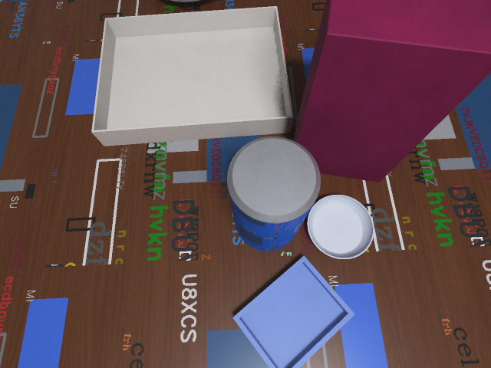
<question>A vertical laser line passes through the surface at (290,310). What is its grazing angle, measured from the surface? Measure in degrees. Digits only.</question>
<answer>90</answer>
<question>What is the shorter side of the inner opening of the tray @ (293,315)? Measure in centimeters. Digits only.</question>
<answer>5.9</answer>
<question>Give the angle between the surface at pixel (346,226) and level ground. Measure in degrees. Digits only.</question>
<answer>0</answer>
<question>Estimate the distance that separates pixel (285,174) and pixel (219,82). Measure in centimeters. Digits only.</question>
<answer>22.2</answer>
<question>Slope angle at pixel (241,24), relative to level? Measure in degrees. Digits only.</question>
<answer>90</answer>
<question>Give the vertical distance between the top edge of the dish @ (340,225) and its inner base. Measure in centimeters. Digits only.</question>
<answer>1.2</answer>
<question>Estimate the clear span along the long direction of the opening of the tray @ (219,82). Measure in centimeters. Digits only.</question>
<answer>21.3</answer>
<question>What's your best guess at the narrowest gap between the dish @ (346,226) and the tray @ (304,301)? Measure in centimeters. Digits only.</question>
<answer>1.5</answer>
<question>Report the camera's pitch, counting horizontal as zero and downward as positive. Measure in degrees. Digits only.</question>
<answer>69</answer>
